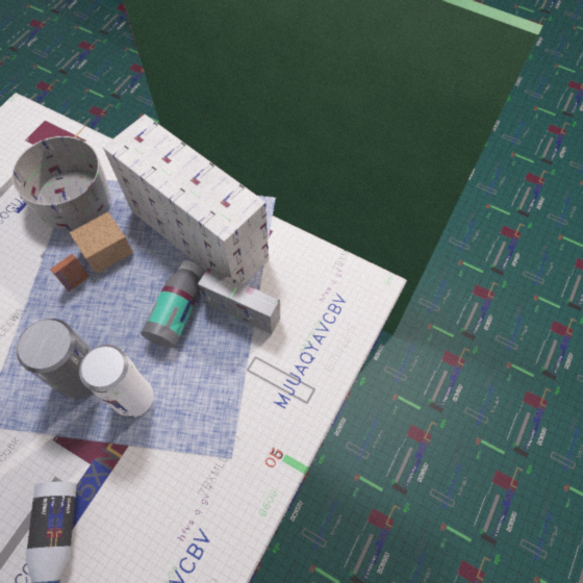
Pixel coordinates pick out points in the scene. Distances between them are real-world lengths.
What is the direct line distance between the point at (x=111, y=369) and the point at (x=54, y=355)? 7.4 cm.
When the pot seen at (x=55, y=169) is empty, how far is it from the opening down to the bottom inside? 6.9 cm.
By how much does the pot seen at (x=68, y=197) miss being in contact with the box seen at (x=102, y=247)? 2.5 cm.
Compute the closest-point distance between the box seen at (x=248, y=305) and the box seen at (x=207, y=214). 0.5 cm.
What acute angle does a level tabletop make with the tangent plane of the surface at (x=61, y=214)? 87°.
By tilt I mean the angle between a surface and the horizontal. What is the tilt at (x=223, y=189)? 0°.
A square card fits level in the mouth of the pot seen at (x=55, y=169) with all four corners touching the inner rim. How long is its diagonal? 11.9 cm.
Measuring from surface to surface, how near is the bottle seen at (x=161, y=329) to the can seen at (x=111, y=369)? 5.0 cm.
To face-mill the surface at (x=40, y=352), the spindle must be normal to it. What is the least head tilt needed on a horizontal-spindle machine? 90°.
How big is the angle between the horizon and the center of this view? 64°.
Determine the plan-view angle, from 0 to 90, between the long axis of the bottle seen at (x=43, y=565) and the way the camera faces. 5°.
